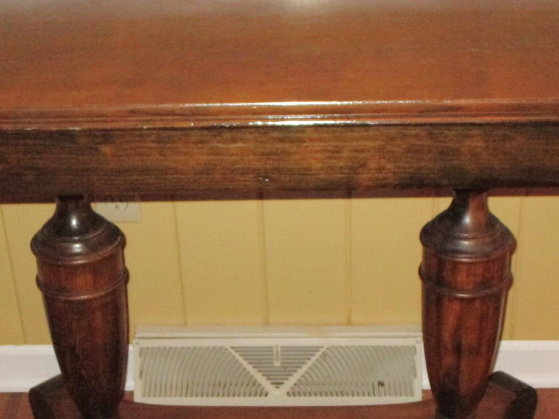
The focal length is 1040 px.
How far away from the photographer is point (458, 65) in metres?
1.04

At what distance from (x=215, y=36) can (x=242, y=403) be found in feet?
2.40

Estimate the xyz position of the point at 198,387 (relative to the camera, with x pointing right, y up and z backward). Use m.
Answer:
(-0.13, -0.29, -1.67)

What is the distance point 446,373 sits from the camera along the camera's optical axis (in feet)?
4.34

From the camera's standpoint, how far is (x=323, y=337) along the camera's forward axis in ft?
5.61

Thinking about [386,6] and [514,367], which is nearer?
[386,6]

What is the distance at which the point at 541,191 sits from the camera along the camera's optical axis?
160 centimetres

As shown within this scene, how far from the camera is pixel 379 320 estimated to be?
1.74 meters

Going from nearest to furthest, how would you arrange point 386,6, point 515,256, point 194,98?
point 194,98 → point 386,6 → point 515,256

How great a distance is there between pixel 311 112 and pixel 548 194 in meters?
0.74

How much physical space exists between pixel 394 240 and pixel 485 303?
0.41 metres

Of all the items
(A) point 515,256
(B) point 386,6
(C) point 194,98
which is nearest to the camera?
(C) point 194,98

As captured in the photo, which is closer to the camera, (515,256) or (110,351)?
(110,351)

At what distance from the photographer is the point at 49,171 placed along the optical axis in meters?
1.03

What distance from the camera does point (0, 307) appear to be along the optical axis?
5.74 ft

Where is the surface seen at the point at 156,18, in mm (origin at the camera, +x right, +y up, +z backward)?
(-136, 210, -1168)

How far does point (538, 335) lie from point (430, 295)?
0.55 meters

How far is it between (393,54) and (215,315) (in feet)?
2.57

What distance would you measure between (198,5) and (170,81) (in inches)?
8.1

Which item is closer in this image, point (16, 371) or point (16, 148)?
point (16, 148)

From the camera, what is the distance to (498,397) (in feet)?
5.26

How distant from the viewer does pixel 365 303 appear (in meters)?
1.72

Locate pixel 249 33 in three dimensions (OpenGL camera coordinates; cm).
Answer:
(-3, 19, -112)
